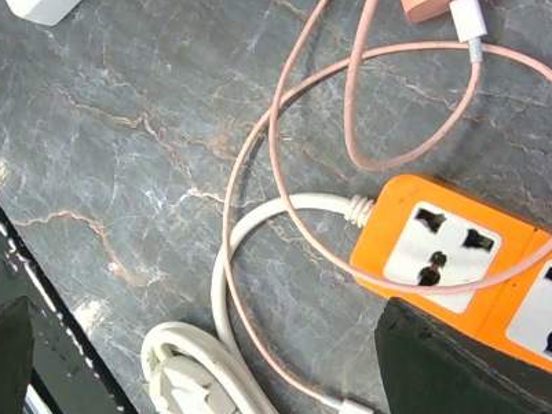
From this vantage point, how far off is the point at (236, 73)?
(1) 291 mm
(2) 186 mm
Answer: 1
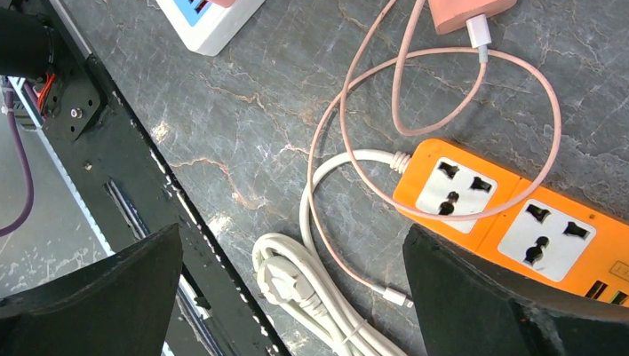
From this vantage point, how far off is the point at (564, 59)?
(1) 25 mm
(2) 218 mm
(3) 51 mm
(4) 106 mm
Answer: 2
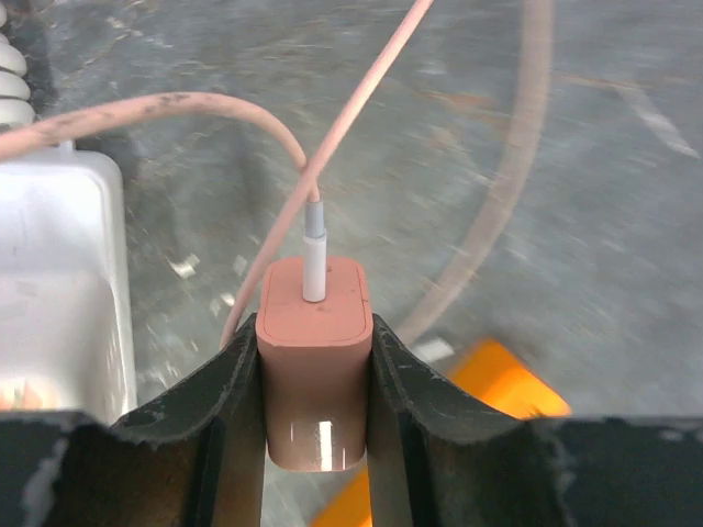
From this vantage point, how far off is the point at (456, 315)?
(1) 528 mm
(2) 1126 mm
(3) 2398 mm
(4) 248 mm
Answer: 4
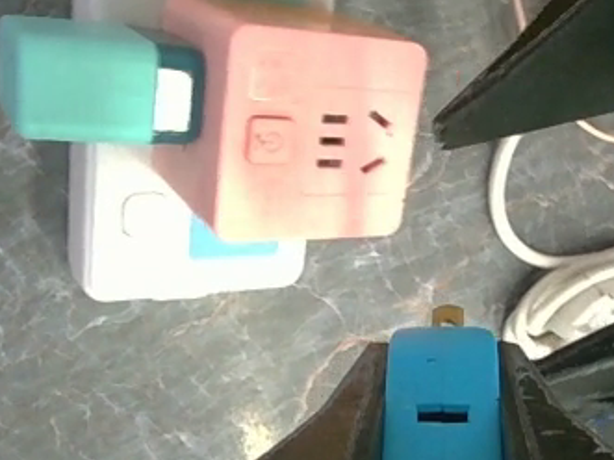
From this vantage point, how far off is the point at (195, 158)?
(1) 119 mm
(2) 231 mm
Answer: 2
